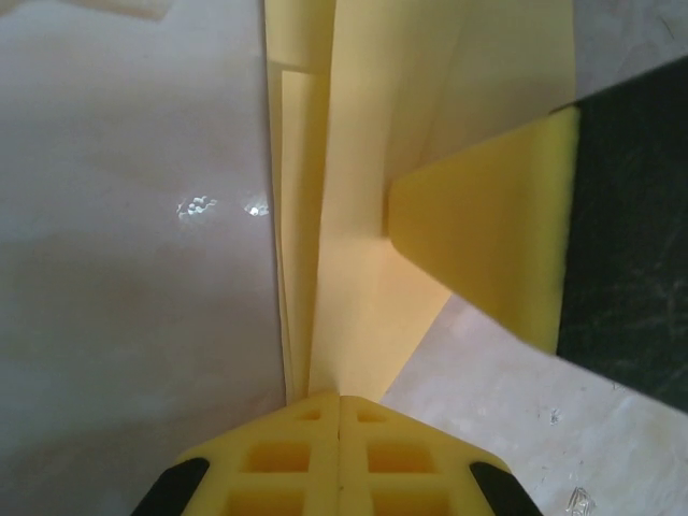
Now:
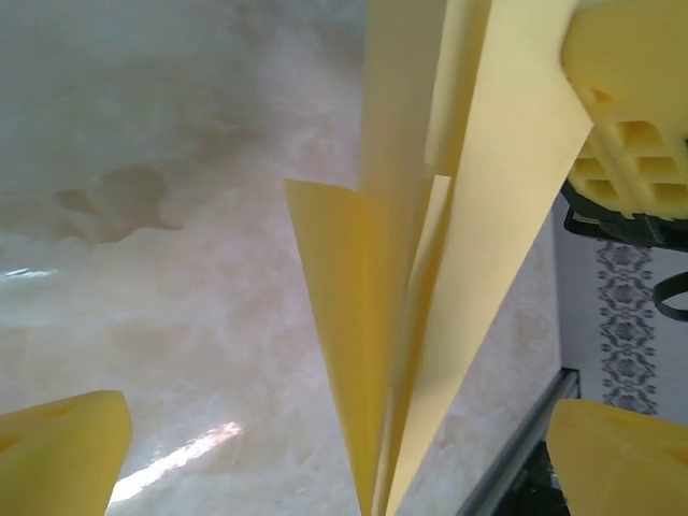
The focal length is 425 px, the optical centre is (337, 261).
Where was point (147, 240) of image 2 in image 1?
[64, 36]
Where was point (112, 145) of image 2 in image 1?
out of view
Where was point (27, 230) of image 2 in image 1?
out of view
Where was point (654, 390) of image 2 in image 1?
out of view
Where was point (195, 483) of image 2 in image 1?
out of view
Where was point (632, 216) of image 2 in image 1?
moved
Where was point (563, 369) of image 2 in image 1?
out of view
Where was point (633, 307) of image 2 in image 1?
out of view
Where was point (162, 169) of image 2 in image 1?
out of view
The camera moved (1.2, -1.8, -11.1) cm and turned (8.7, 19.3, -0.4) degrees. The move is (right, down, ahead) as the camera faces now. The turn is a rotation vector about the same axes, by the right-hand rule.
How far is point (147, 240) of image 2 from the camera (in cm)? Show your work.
Same point in image 1: (64, 36)
Lens distortion: small
Corrected for the turn = (64, 36) rotated by (-8.7, -19.3, 0.4) degrees = (-165, 50)
Disparity in x = -165 - 147 = -312 px
Pixels from centre = -165 - 337 = -502 px
Depth = (focal length * move right - pixels from centre * move ahead) / disparity = (425 * 1.2 - (-502) * (-11.1)) / (-312) = (510 - 5572.2) / (-312) = -5062.2 / (-312) = 16.2 cm
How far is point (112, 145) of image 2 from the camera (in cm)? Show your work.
Same point in image 1: out of view, so can't triangulate
Depth by eye ~ 15.3 cm
